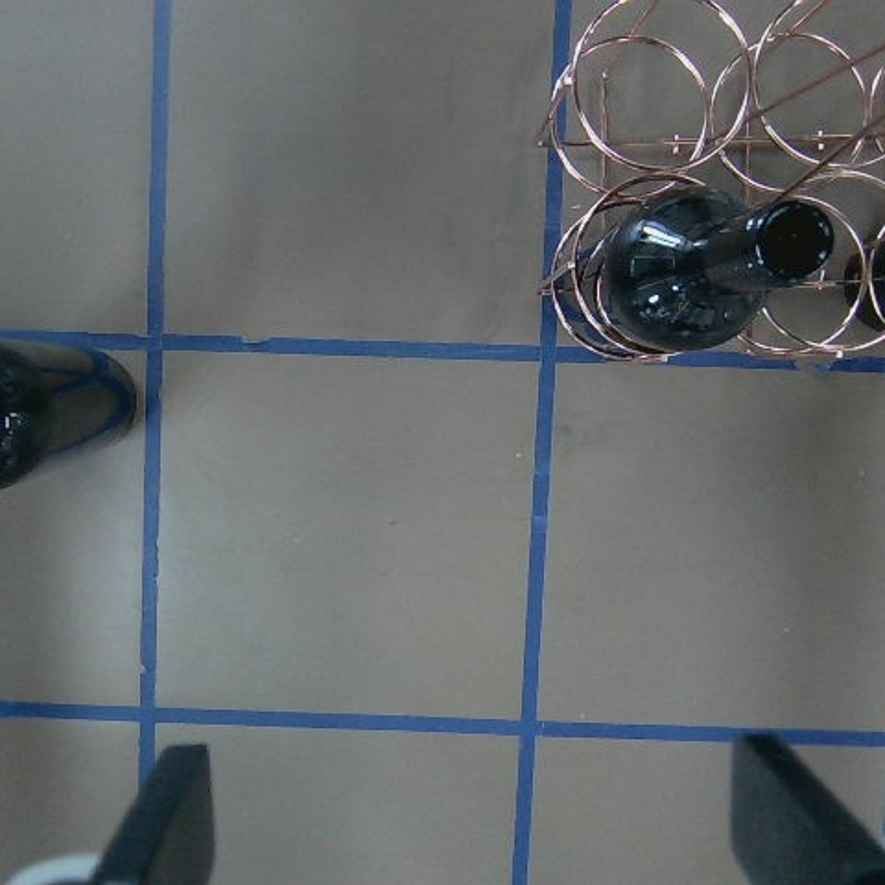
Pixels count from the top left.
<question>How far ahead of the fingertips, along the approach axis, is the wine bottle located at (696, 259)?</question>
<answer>about 18.6 cm</answer>
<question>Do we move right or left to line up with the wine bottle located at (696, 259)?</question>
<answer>right</answer>
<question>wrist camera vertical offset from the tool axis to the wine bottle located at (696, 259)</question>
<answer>up: 11.4 cm</answer>
